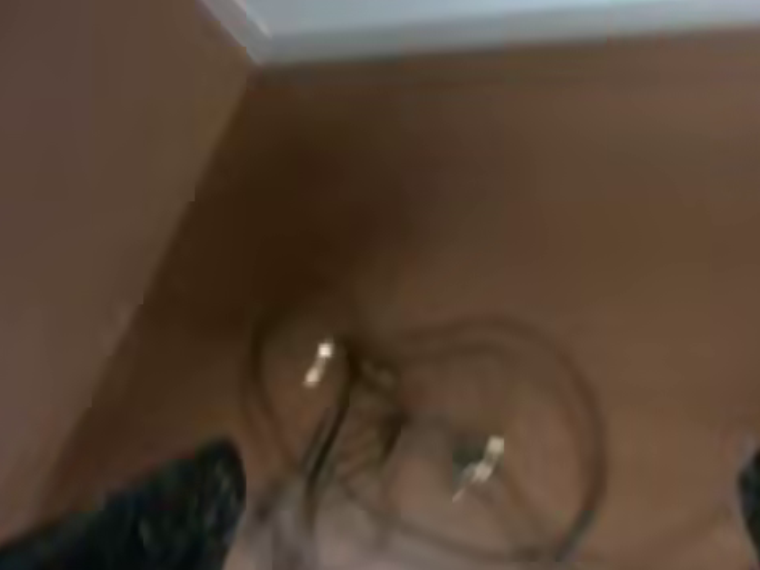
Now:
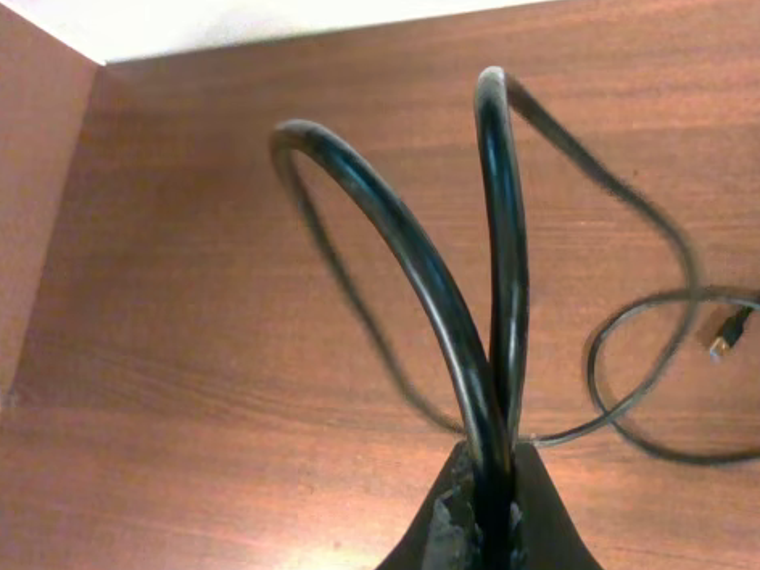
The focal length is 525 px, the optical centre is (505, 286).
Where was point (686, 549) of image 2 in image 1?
out of view
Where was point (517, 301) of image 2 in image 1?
moved
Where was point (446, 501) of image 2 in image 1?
on the gripper
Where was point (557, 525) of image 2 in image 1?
on the gripper
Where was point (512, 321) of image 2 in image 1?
moved
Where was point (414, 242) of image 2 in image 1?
moved
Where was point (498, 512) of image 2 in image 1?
on the gripper
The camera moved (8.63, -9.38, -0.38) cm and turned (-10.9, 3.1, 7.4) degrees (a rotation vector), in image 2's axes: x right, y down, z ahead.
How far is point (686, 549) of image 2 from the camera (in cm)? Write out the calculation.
Match in image 1: out of view, so can't triangulate
Depth by eye ≈ 36.8 cm
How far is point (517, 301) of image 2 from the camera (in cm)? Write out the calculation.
Match in image 1: it moved, so can't triangulate
Depth by eye ≈ 8.6 cm
